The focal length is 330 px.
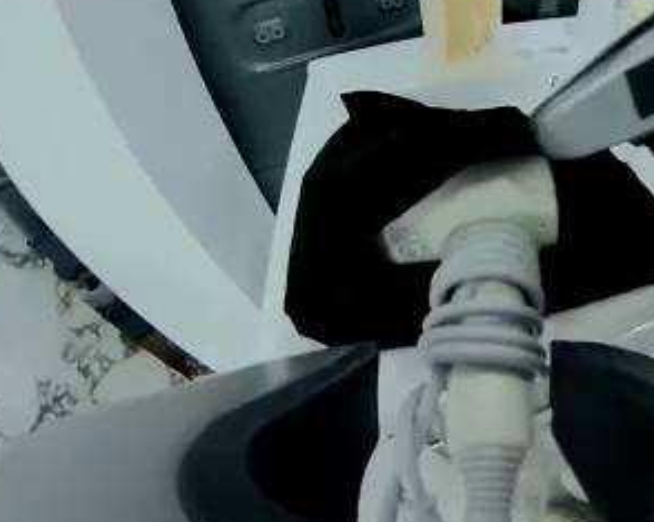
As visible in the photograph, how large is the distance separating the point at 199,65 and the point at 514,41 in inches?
21.62

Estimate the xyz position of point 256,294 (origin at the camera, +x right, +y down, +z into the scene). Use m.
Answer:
(-0.118, 0.057, 0.611)

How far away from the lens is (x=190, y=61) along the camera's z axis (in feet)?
1.640

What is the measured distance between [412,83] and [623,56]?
0.350m

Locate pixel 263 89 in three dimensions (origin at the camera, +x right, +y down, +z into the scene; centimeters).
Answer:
(-13.4, -30.5, 60.0)

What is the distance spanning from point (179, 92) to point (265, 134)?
0.721 ft

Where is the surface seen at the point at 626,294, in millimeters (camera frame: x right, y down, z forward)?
(162, 29, 142)

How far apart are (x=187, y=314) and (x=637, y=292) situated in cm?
62.9

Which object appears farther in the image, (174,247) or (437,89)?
(174,247)

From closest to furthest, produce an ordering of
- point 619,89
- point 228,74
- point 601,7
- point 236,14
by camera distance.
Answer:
point 619,89 < point 601,7 < point 236,14 < point 228,74

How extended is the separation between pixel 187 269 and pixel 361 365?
484 millimetres

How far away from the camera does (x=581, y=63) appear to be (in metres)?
0.322

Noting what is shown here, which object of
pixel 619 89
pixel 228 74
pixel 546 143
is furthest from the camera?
pixel 228 74

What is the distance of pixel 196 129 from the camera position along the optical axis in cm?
51.0

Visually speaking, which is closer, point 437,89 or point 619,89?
point 619,89

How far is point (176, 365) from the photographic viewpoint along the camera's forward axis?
2.742 feet

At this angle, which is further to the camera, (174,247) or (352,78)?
(174,247)

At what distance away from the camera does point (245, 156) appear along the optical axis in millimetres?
694

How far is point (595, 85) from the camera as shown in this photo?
0.076m

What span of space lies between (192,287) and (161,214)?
14.8 centimetres

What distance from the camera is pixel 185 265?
0.515m

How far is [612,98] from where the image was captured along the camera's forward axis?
73mm

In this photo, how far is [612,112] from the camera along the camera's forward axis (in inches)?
2.98
